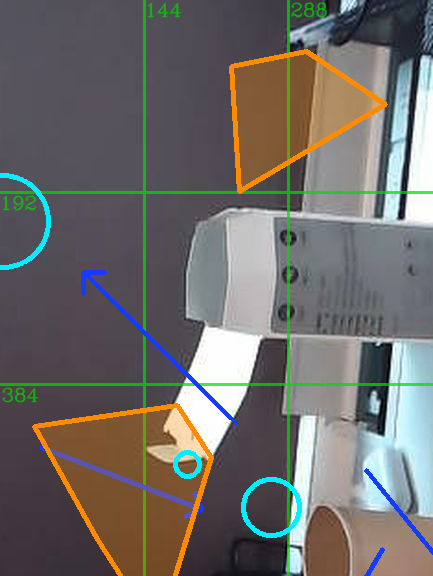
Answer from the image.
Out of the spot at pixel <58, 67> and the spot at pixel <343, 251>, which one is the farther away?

the spot at pixel <58, 67>

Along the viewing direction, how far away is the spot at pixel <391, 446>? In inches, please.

26.5 inches

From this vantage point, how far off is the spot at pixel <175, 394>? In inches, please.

29.8 inches

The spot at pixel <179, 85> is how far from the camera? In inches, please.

29.4 inches

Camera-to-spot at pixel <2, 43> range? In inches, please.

27.6 inches

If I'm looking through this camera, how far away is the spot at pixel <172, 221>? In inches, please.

29.5 inches

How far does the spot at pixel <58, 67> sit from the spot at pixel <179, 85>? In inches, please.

4.2 inches

